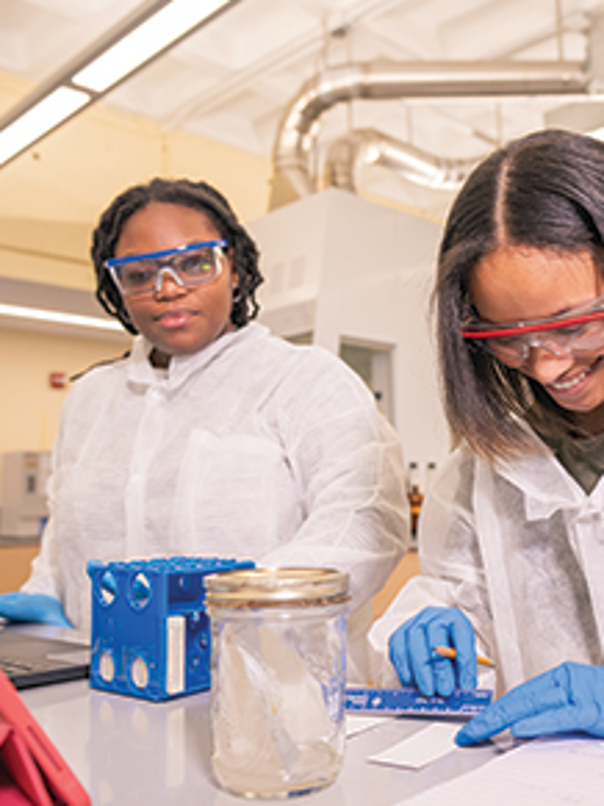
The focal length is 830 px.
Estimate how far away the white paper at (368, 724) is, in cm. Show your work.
Opposite edges: (345, 719), (390, 719)
Real size ~ 4.4 cm
Size in the image = 390 - 345 = 45 px
Distance from the camera = focal length * real size / size in the image = 830 * 4.4 / 45 = 81.2 cm
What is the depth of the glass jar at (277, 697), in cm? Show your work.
Opposite edges: (275, 568), (283, 797)
Real size ~ 17.7 cm
Size in the image = sqrt((283 - 275)**2 + (797 - 568)**2) = 229 px
Distance from the camera = focal length * real size / size in the image = 830 * 17.7 / 229 = 64.2 cm
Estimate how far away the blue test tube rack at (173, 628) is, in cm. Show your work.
Opposite edges: (87, 565), (254, 565)
Real size ~ 18.0 cm
Size in the image = 254 - 87 = 167 px
Distance from the camera = focal length * real size / size in the image = 830 * 18.0 / 167 = 89.5 cm
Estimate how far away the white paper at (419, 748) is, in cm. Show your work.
Opposite edges: (382, 765), (459, 725)
Real size ~ 7.7 cm
Size in the image = sqrt((459 - 382)**2 + (765 - 725)**2) = 87 px
Distance from the camera = focal length * real size / size in the image = 830 * 7.7 / 87 = 73.5 cm
